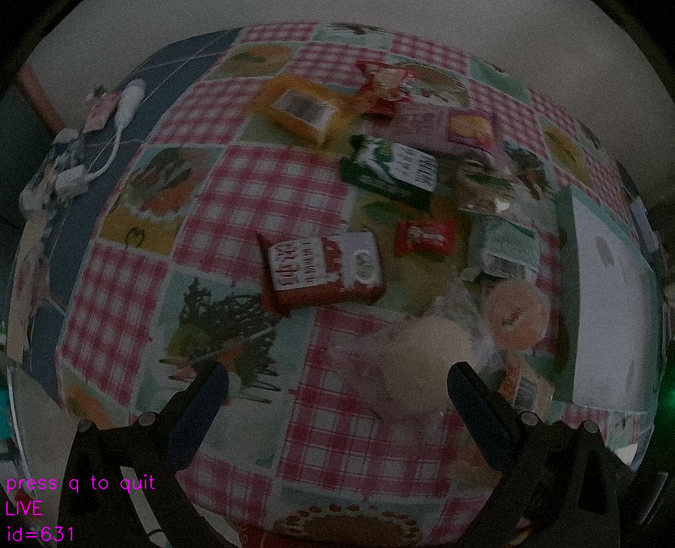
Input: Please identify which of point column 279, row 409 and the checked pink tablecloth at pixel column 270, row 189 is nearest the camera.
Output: Point column 279, row 409, it seems.
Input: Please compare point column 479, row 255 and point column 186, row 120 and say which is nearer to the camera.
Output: Point column 479, row 255 is nearer the lens.
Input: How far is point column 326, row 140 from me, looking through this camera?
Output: I'd estimate 18.9 centimetres.
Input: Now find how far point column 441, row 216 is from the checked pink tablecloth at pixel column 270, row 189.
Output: Roughly 13.9 centimetres in a straight line.
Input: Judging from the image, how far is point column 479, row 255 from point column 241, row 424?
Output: 20.1 centimetres or so.
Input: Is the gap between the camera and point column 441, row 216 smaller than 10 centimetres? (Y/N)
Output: N.
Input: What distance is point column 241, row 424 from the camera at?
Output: It's about 14.7 centimetres away.
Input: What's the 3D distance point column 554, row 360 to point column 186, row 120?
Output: Estimated: 45.4 centimetres.
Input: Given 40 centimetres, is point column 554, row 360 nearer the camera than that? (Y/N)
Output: Y.
